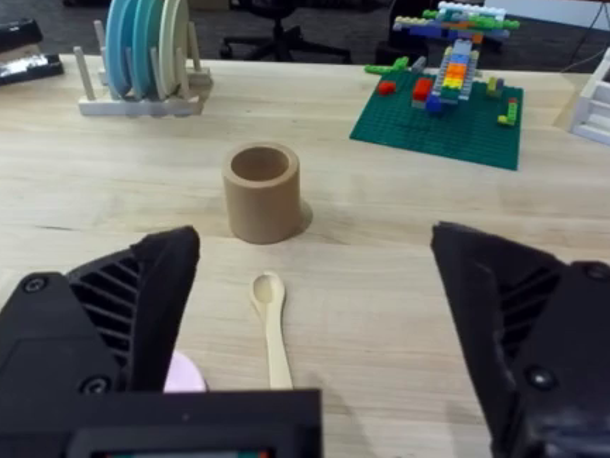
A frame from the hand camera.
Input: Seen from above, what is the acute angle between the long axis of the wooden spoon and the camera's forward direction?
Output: Around 5 deg.
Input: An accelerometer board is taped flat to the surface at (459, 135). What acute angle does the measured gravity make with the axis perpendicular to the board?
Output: Around 1 deg.
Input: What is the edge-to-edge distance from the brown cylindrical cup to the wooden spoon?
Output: Around 3.0 centimeters.
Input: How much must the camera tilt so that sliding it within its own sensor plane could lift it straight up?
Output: Around 44 deg.
